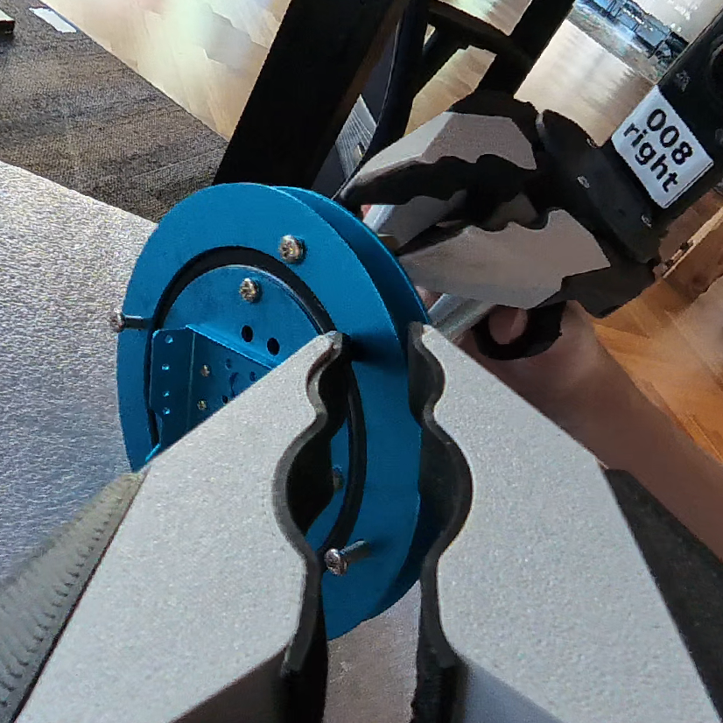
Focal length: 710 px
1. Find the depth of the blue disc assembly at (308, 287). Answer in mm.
The blue disc assembly at (308, 287) sits about 163 mm away.
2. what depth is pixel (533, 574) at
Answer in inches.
The camera is 3.1 in from pixel (533, 574).
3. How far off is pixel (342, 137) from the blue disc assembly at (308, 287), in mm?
roughly 851 mm
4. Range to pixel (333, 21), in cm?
Roughly 57.2 cm from the viewpoint.
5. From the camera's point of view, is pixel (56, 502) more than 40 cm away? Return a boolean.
False
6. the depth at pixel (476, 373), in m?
It's 0.116 m away.
